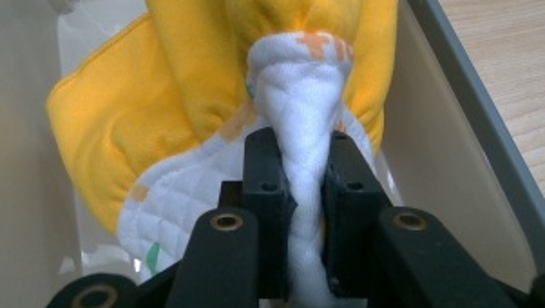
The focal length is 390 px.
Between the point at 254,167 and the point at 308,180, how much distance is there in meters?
0.013

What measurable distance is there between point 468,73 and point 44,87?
209 mm

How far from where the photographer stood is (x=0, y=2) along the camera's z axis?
0.616 feet

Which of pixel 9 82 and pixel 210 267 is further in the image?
pixel 9 82

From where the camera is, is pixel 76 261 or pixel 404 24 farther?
pixel 76 261

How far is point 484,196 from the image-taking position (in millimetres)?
151

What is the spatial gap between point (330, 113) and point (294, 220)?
0.087 feet

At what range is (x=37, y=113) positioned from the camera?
0.647 feet

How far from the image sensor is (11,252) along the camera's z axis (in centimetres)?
15.1

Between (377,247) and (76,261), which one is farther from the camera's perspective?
(76,261)

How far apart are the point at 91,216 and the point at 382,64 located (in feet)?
0.554

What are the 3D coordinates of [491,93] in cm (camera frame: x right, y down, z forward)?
(13.5, -3.8, 24.7)

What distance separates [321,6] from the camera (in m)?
0.094

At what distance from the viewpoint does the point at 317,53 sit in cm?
9.1

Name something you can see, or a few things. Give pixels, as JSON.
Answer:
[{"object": "cloth", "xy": [234, 75]}]

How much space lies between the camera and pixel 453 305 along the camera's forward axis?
54 mm

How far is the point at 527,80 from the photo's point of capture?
9.88 inches

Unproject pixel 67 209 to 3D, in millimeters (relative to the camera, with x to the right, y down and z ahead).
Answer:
(-109, 29, 205)
